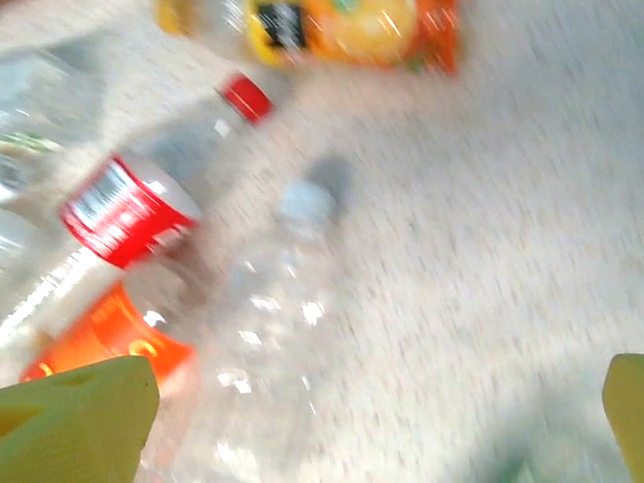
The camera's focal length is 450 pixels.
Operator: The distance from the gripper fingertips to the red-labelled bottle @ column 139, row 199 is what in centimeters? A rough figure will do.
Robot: 20 centimetres.
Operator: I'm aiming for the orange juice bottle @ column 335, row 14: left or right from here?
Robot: Left.
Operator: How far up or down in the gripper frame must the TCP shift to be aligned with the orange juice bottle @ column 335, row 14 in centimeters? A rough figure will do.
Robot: 6 centimetres up.
